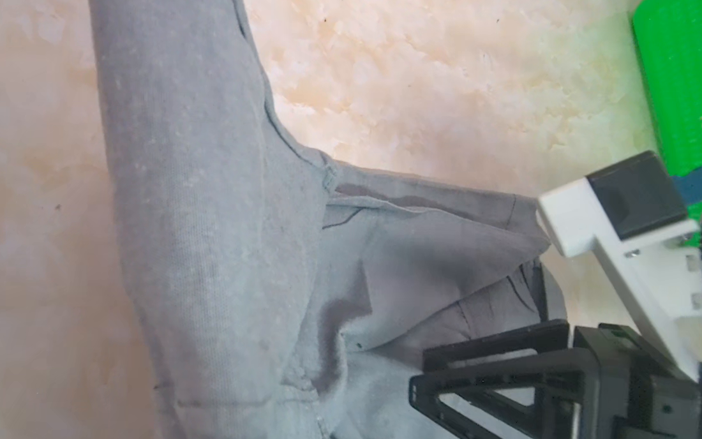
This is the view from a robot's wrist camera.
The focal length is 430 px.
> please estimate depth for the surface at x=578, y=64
Roughly 0.527 m.
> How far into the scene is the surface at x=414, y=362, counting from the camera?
Roughly 0.284 m.
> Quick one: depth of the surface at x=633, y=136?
Roughly 0.557 m.
